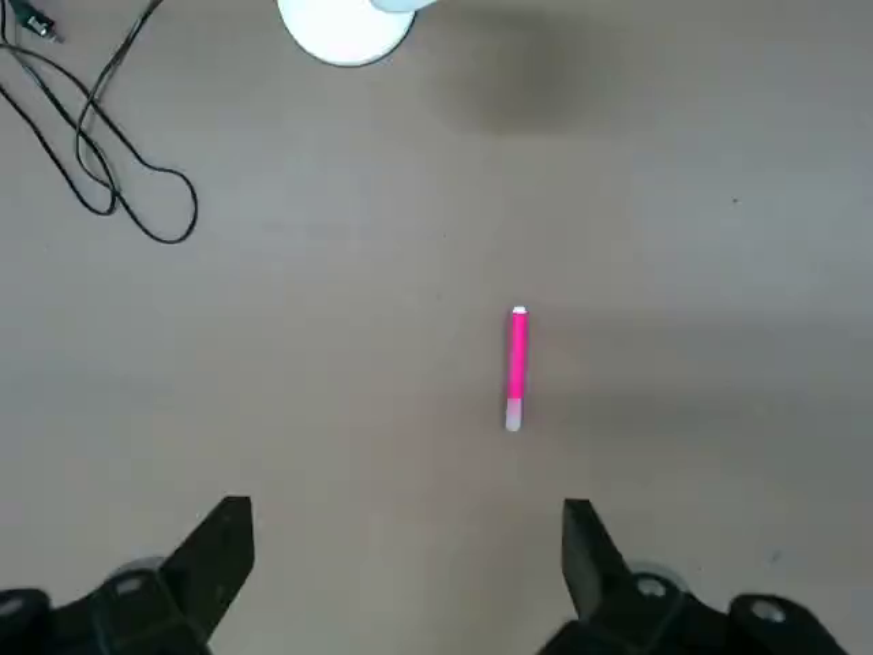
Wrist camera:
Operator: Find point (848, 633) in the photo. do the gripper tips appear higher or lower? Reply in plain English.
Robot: In the photo, the gripper tips appear higher than point (848, 633).
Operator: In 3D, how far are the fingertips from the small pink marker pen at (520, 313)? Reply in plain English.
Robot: That's about 0.407 metres.
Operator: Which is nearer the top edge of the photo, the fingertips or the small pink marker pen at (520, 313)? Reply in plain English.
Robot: The small pink marker pen at (520, 313) is closer to the top edge than the fingertips.
